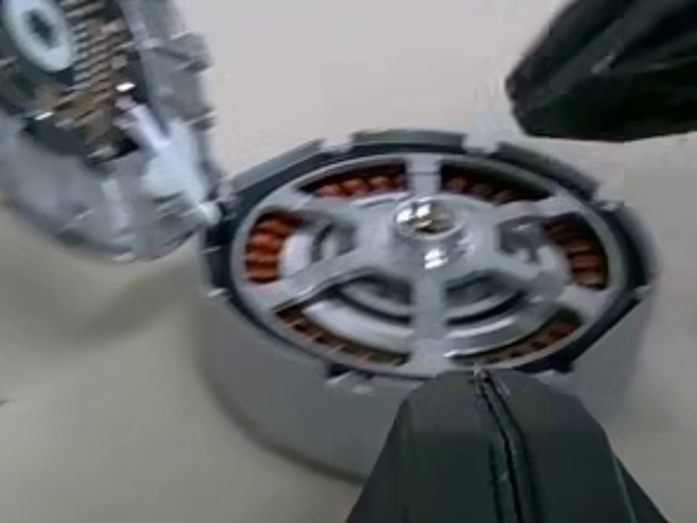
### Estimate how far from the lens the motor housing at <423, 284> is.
Estimated at 0.178 m.

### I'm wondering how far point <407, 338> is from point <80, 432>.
About 0.064 m.

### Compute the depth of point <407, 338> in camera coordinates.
I'd estimate 0.166 m.

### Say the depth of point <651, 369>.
0.195 m, roughly.

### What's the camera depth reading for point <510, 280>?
Point <510, 280> sits about 0.181 m away.

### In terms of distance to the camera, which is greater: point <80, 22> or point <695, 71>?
It's point <80, 22>.

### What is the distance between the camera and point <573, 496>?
It's 0.068 m away.

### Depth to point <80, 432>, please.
It's roughly 0.176 m from the lens.

